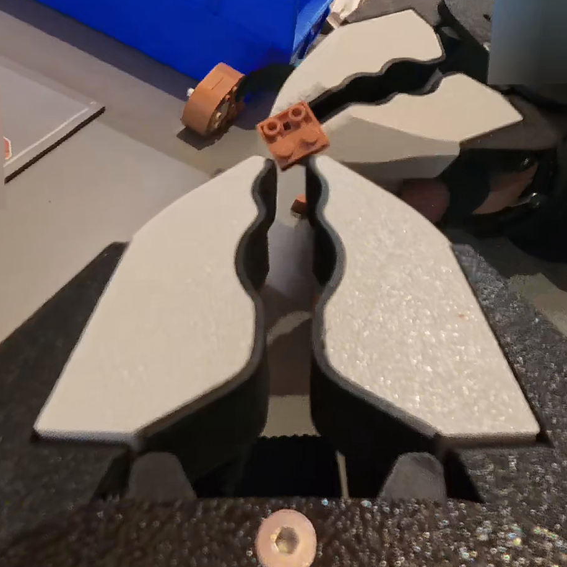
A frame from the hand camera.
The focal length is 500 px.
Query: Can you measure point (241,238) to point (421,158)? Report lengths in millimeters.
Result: 80 millimeters
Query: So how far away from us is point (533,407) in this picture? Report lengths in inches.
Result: 2.7 inches
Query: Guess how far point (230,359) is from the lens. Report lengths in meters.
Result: 0.075 meters
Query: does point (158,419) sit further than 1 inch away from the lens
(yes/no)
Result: yes
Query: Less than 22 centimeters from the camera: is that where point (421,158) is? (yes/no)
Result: yes
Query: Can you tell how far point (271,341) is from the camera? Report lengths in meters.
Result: 0.217 meters
